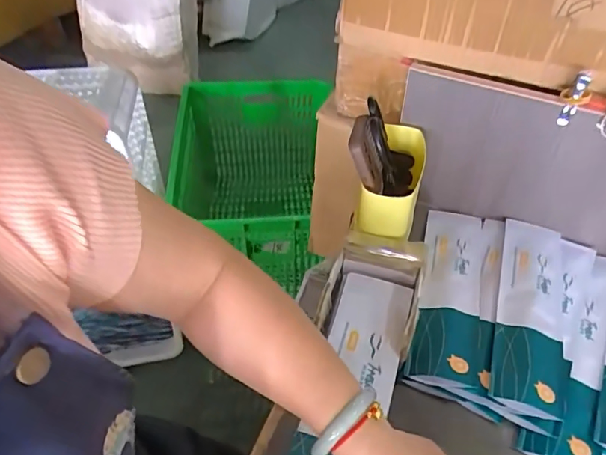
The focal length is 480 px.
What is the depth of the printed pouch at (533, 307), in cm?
55.7
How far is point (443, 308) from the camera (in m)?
0.567
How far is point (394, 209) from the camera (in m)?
0.578
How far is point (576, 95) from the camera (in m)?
0.546
